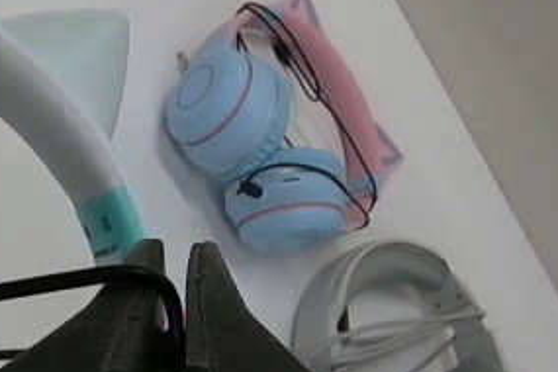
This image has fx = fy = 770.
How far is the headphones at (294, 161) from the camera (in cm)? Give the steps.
Actual span ≈ 15.7 cm
Edge pixels: (218, 29), (337, 234)
Span in the image = √((337 - 218)² + (234 - 29)²) = 237 px
Distance from the camera = focal length × actual span / span in the image = 770 × 15.7 / 237 = 51.0 cm
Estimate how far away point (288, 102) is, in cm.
48.8
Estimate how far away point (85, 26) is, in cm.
20.9
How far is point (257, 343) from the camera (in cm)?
9.2
